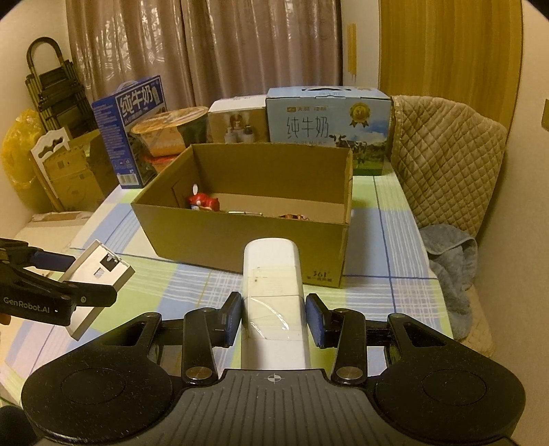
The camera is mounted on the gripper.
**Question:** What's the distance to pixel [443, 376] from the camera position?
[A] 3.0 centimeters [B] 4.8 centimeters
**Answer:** [B] 4.8 centimeters

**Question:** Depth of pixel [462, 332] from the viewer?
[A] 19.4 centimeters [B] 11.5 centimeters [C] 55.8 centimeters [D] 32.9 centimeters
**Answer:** [C] 55.8 centimeters

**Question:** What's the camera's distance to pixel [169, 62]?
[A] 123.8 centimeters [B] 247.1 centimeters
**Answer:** [A] 123.8 centimeters

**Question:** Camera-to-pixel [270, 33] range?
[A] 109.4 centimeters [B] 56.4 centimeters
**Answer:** [A] 109.4 centimeters

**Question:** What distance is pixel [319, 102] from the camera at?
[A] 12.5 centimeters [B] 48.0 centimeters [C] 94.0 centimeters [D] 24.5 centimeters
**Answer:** [B] 48.0 centimeters

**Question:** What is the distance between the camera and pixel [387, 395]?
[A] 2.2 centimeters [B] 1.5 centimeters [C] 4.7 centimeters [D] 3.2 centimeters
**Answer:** [C] 4.7 centimeters

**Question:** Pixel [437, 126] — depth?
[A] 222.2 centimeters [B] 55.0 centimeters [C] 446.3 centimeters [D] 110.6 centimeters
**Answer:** [B] 55.0 centimeters

